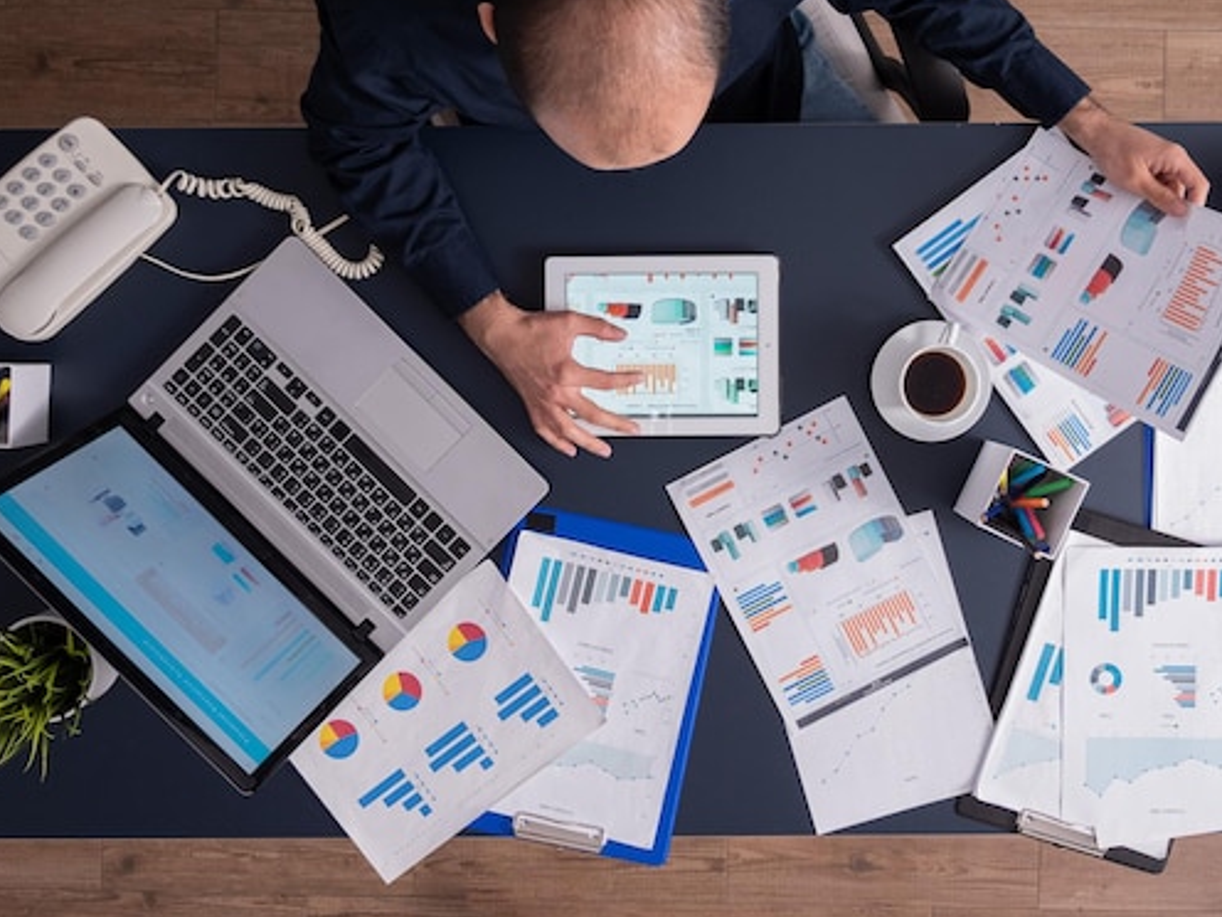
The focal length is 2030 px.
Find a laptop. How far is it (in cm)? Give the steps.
Pixel: (262, 511)
Opposite edges: (80, 629), (449, 388)
Size in pixels = sqrt((449 - 80)^2 + (629 - 388)^2) = 441 px
Real size ≈ 43.2 cm
Distance from the camera = focal length * real size / size in pixels = 2030 * 43.2 / 441 = 198.9 cm
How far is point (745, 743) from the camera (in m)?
2.01
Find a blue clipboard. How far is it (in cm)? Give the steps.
Pixel: (691, 711)
Opposite edges: (612, 856), (624, 526)
Size in pixels = sqrt((624 - 612)^2 + (856 - 526)^2) = 330 px
Real size ≈ 32.6 cm
Distance from the camera = focal length * real size / size in pixels = 2030 * 32.6 / 330 = 200.5 cm
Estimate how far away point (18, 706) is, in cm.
195.8
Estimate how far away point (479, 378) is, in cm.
201.1
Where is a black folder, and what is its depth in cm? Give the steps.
Pixel: (1008, 676)
Opposite edges: (1045, 841), (1082, 509)
Size in pixels = sqrt((1082 - 1045)^2 + (841 - 509)^2) = 334 px
Real size ≈ 33.0 cm
Distance from the camera = focal length * real size / size in pixels = 2030 * 33.0 / 334 = 200.6 cm
